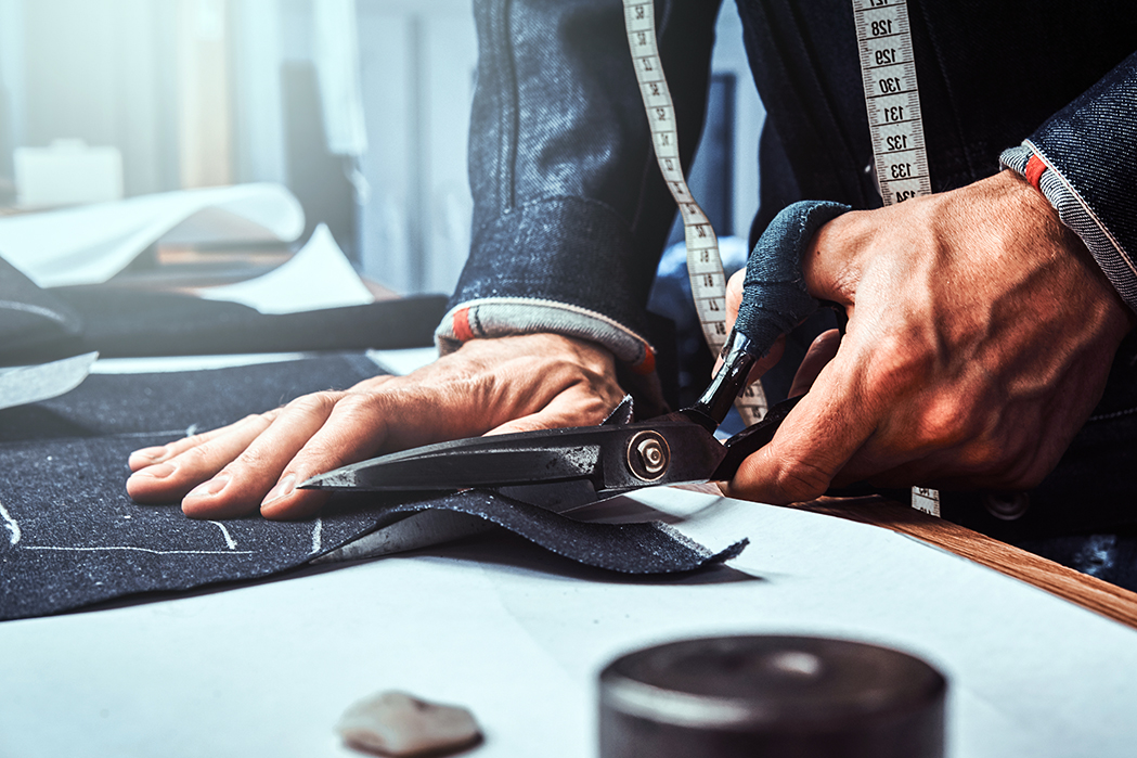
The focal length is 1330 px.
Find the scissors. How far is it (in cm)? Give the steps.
Position in the image: (619, 436)
Edges: (299, 487), (845, 209)
Span in the image = √((845 - 299)² + (487 - 209)²) = 613 px
True span ≈ 23.5 cm
Distance from the camera = focal length · true span / span in the image = 1330 · 23.5 / 613 = 51.0 cm
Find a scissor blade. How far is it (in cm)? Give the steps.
Position in the image: (545, 461)
Edges: (304, 484), (724, 449)
Span in the image = √((724 - 304)² + (484 - 449)²) = 421 px
True span ≈ 15.7 cm
Distance from the camera = focal length · true span / span in the image = 1330 · 15.7 / 421 = 49.6 cm
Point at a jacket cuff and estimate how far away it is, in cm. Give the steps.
Position in the image: (542, 321)
Edges: (443, 317), (651, 347)
Span in the image = √((651 - 443)² + (347 - 317)²) = 210 px
True span ≈ 10.9 cm
Distance from the camera = focal length · true span / span in the image = 1330 · 10.9 / 210 = 69.0 cm
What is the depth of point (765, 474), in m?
0.520
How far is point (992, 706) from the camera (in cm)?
35.8
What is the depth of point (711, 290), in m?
0.734
